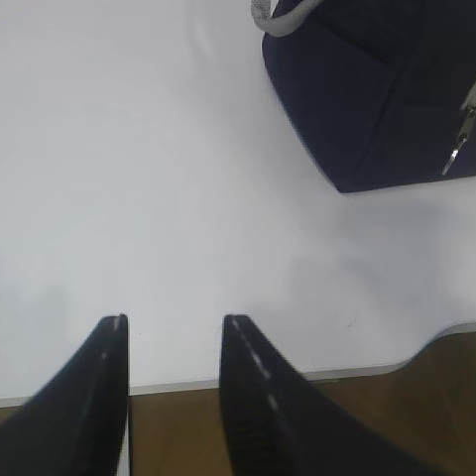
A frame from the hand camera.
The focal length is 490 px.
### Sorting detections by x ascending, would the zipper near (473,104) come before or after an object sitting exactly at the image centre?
After

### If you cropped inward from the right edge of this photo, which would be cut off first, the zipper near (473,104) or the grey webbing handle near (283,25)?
The zipper

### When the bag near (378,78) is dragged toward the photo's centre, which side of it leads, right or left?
Left

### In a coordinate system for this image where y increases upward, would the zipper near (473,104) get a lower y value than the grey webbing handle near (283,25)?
Yes

